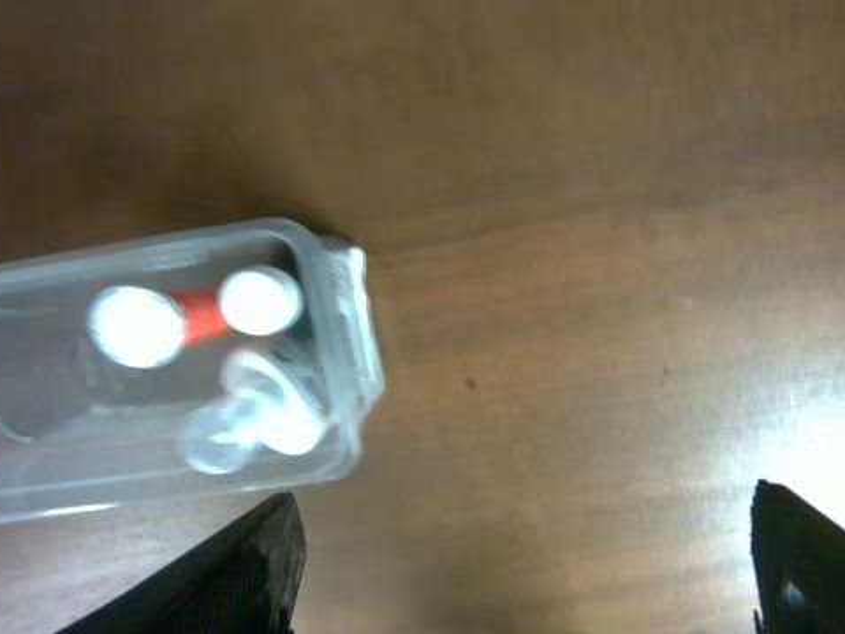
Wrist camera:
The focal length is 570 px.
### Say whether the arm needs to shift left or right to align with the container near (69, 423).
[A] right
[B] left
B

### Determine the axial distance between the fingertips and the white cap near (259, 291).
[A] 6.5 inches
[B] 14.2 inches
A

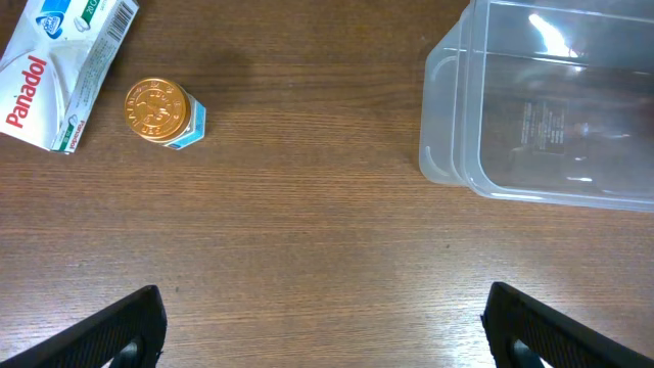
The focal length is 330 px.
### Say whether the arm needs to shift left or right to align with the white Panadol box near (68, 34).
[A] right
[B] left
B

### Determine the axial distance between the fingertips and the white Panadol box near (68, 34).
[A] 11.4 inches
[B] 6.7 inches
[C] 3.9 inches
B

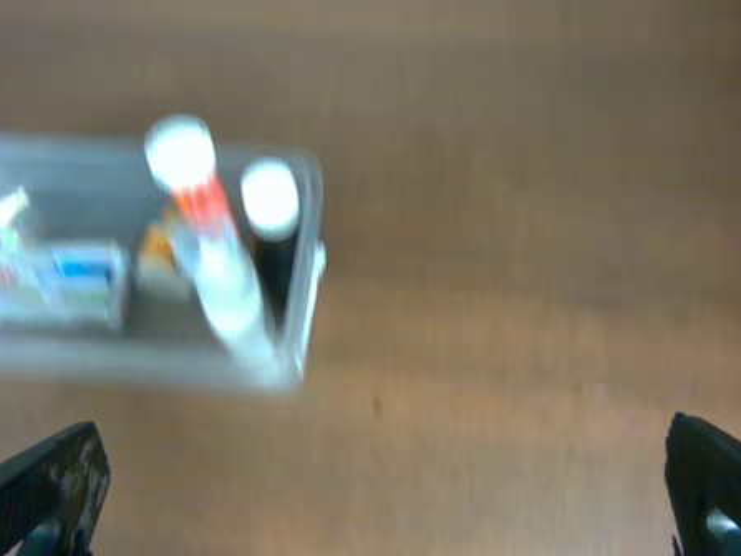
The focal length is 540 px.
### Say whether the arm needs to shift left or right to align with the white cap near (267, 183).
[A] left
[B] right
A

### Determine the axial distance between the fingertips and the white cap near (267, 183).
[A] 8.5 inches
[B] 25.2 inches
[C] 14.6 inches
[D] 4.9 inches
A

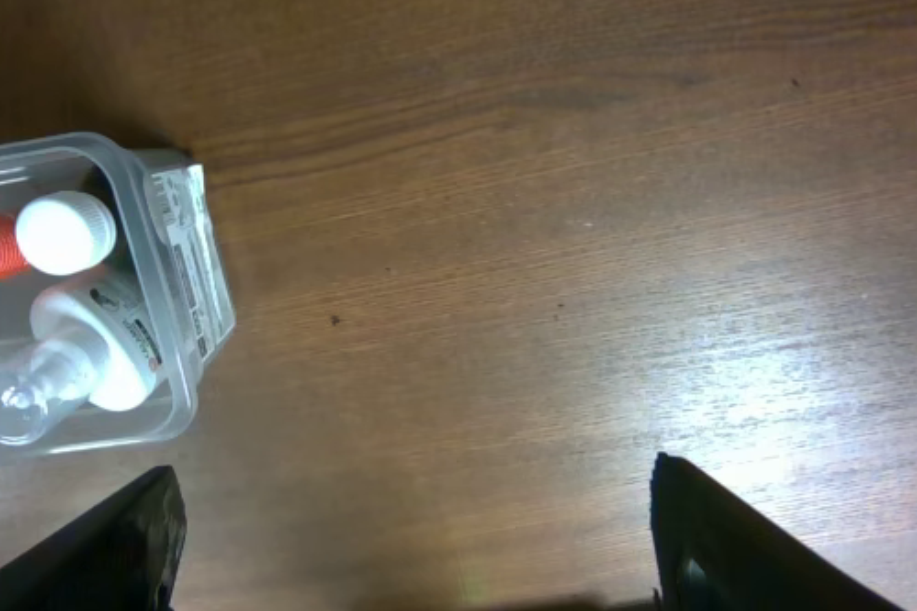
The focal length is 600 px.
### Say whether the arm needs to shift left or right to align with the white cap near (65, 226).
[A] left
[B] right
A

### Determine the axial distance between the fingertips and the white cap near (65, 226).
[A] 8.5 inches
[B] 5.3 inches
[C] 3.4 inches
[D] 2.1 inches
B

